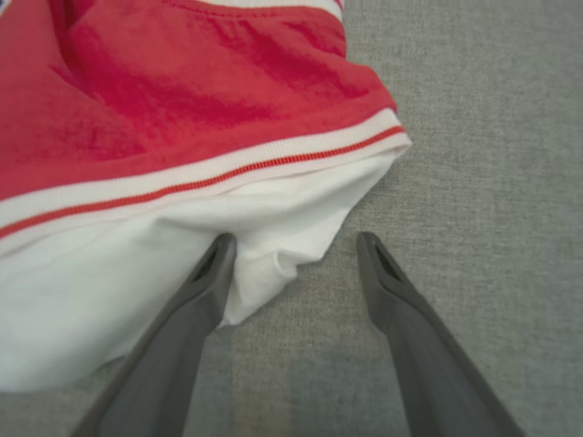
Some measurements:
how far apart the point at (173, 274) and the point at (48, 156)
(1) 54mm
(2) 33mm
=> 1
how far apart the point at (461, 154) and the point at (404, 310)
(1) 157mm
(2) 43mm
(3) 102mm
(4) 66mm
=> 4
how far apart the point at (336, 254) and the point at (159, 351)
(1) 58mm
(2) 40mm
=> 1
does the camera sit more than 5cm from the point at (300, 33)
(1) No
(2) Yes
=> 2
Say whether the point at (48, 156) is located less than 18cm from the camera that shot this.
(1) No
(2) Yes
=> 2
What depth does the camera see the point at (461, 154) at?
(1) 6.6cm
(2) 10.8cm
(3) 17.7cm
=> 2
